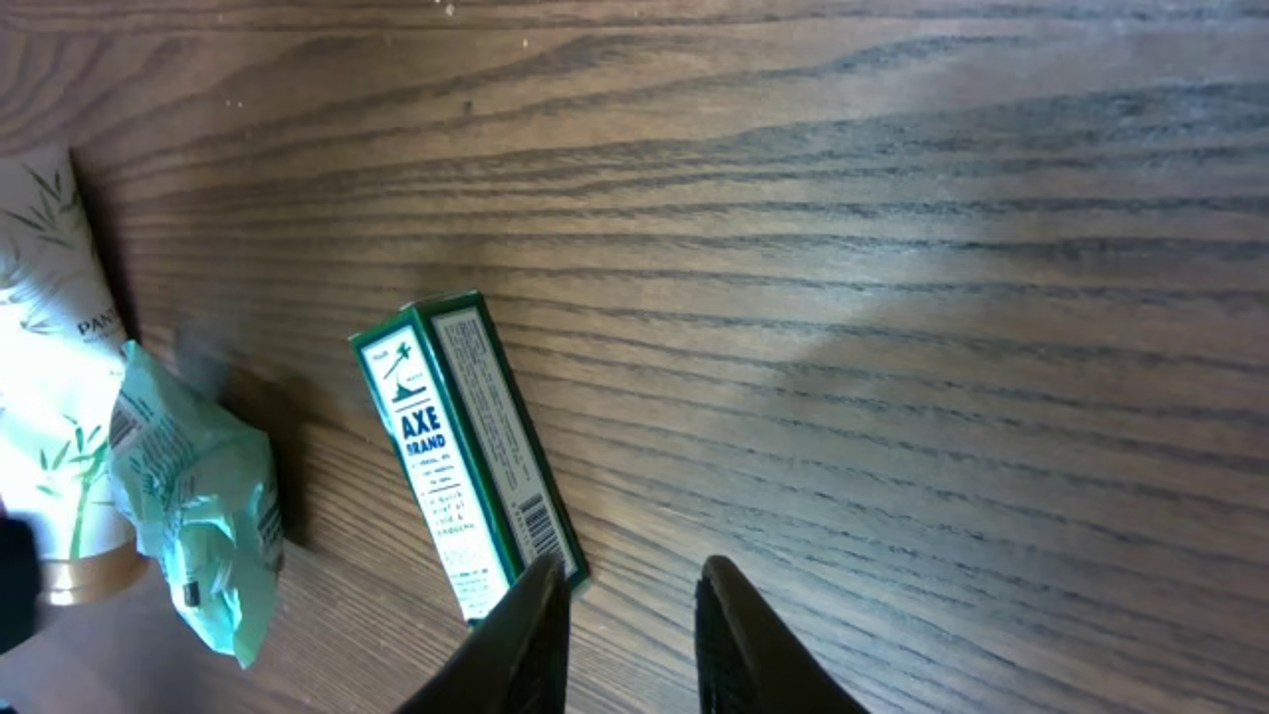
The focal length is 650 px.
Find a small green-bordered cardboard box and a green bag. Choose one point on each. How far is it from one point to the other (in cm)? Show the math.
Small green-bordered cardboard box: at (429, 356), depth ≈ 17.0 cm
Green bag: at (191, 459), depth ≈ 23.3 cm
Offset in the image plane ≈ 11.4 cm
Depth offset = 23.3 − 17.0 = 6.3 cm
Distance = √(offset in the image plane² + depth offset²) = √(11.4² + 6.3²) = 13.0 cm
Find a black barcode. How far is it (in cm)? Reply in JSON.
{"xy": [536, 512], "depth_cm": 18.4}
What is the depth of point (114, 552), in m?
0.312
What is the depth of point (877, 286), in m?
0.136
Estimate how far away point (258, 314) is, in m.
0.246
